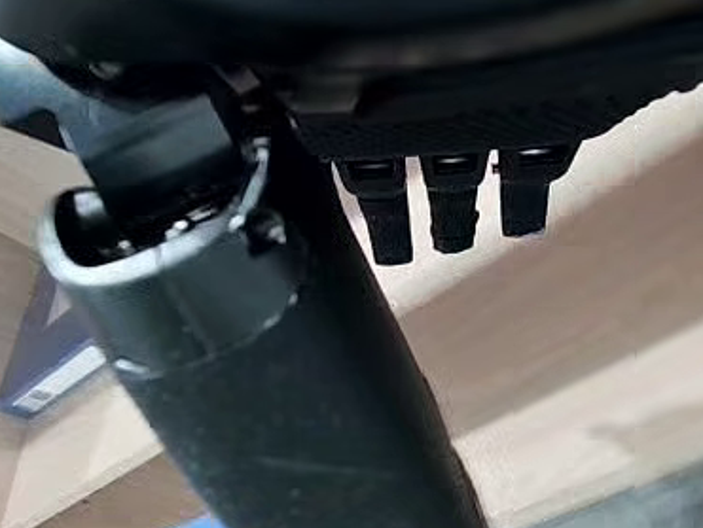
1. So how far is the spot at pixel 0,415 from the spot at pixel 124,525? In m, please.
About 0.163 metres
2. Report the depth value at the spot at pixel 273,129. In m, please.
About 0.065 metres
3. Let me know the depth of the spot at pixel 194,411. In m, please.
About 0.065 metres
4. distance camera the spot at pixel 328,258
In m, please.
About 0.068 metres
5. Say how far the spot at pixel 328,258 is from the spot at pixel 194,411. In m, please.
About 0.023 metres
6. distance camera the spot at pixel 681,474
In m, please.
About 0.564 metres
